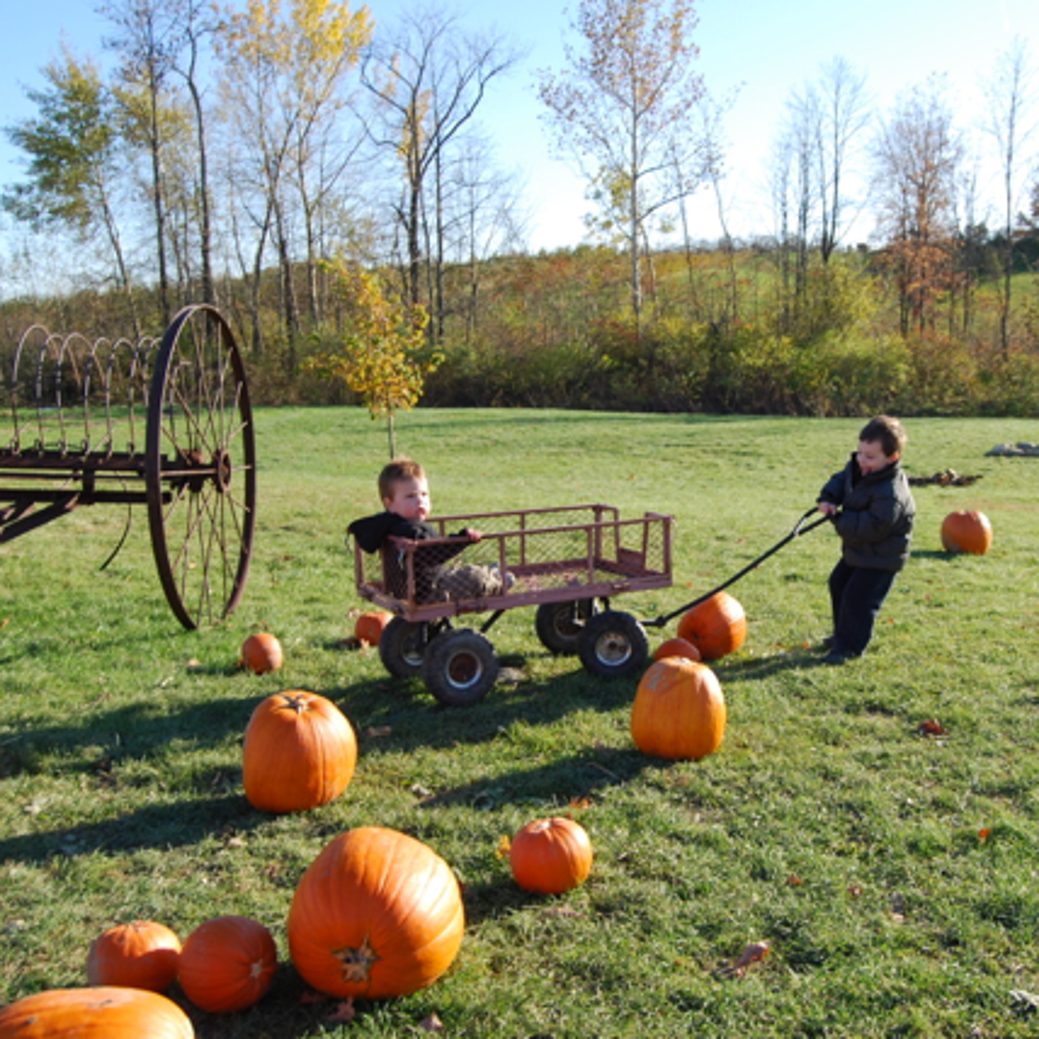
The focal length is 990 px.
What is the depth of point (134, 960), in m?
3.29
